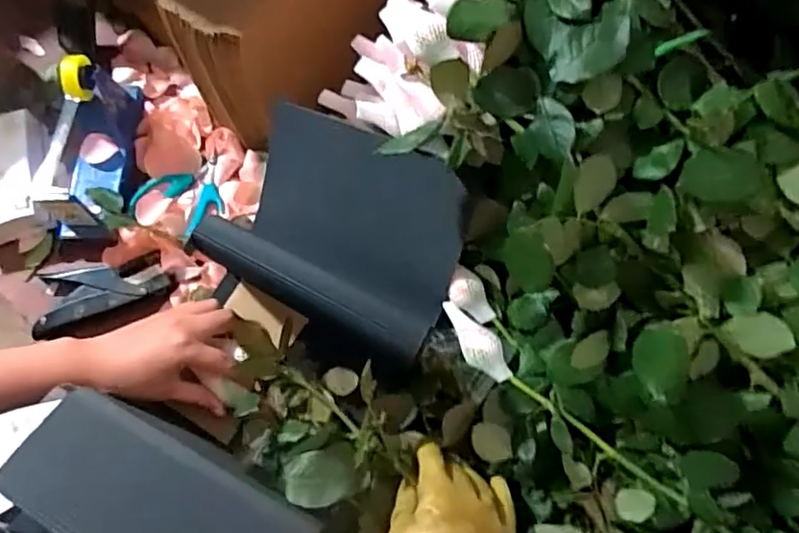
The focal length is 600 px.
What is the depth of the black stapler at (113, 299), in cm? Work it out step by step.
Edge pixels: (41, 315), (174, 291)
Physical size ~ 15.1 cm
Size in pixels = sqrt((174 - 41)**2 + (315 - 291)**2) = 135 px
Distance = focal length * physical size / size in pixels = 600 * 15.1 / 135 = 67.1 cm
